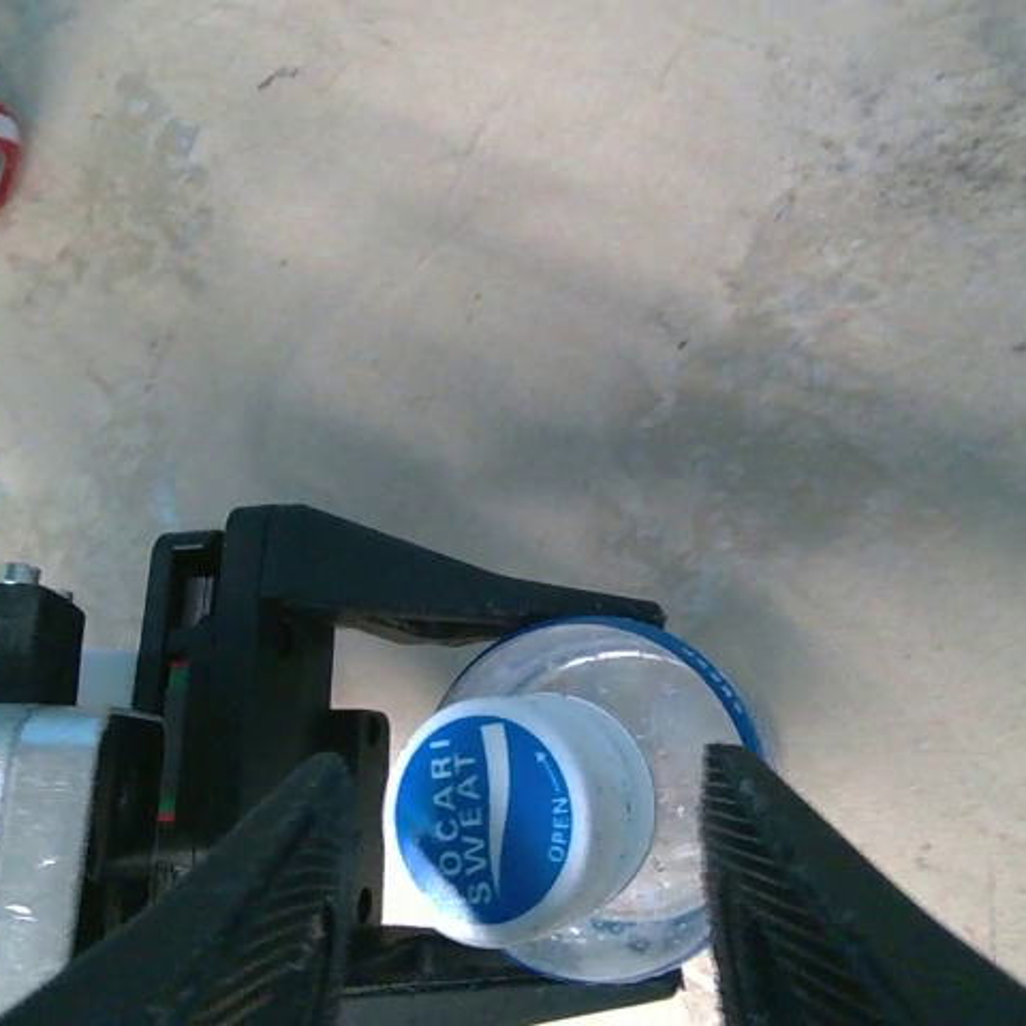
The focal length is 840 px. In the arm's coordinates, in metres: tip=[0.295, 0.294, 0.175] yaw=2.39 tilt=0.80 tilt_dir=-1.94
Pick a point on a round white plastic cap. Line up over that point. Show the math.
Round white plastic cap: at (522, 821)
Where the gripper would land: (536, 792)
Error right in the picture: about -0.002 m
Error up in the picture: about -0.003 m
Picture right, in the arm's axes = (cos(yaw), sin(yaw)) = (cos(2.39), sin(2.39)) = (-0.731, 0.683)
Picture up, in the arm's axes = (-sin(yaw), cos(yaw)) = (-0.683, -0.731)
Move = error right * picture right + error up * picture up = -0.002 * (-0.731, 0.683) + (-0.003) * (-0.683, -0.731) = (0.004, 0.001) m
Goal = tip + move = (0.295, 0.294) + (0.004, 0.001) = (0.299, 0.295) m
Distance to move = sqrt(0.004^2 + 0.001^2) = 0.004 m
Lined up before the move (within 0.02 m)? 0.004 < 0.02, so yes
